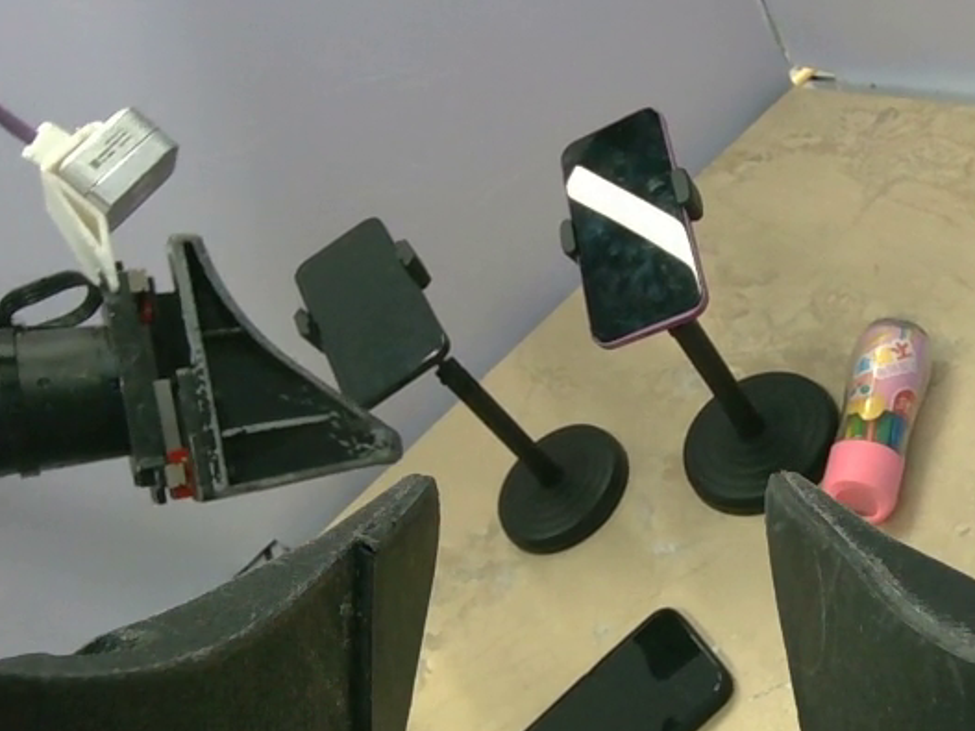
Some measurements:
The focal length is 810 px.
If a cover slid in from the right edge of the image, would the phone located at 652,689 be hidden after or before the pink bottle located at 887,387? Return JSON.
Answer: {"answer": "after"}
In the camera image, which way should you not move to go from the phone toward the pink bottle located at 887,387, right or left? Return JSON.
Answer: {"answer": "left"}
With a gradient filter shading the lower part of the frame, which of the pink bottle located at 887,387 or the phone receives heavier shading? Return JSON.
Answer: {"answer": "the phone"}
